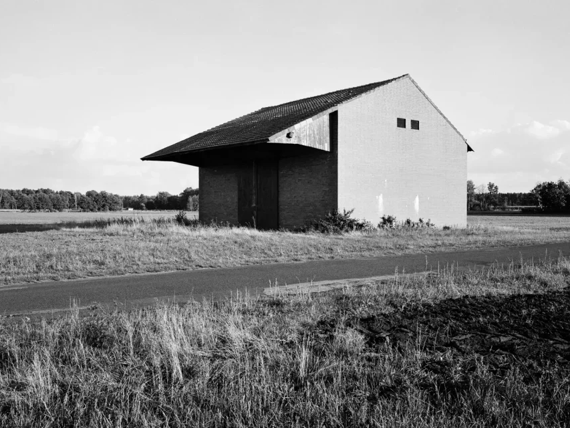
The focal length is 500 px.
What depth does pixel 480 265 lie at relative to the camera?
1233 centimetres

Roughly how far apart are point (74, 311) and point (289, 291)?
3292 mm

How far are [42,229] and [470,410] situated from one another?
85.2 feet

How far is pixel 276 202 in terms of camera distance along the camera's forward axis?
25046mm

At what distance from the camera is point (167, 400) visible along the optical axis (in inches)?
158

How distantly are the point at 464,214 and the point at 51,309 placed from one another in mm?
24169

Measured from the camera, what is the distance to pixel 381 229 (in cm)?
2294

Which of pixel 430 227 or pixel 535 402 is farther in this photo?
pixel 430 227

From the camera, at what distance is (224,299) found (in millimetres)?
7819

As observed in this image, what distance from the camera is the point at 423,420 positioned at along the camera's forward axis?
3519mm

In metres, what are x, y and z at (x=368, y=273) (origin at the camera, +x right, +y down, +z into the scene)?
(1.85, 1.32, 10.90)

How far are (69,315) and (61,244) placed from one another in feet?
37.1

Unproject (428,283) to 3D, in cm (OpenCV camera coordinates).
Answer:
(254, 123, 871)

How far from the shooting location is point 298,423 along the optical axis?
11.8ft

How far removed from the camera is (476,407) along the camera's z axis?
12.5ft

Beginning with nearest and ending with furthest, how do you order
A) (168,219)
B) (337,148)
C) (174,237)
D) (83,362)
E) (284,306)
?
(83,362) → (284,306) → (174,237) → (337,148) → (168,219)

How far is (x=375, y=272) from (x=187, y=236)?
9830 millimetres

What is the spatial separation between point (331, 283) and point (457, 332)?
4.06 m

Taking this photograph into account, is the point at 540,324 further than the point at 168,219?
No

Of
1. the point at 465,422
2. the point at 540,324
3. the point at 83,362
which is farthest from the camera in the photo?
the point at 540,324

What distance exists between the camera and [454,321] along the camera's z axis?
19.3ft

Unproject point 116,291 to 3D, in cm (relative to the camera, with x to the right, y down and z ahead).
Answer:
(-300, 138, 889)

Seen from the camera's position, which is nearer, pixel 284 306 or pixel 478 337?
pixel 478 337
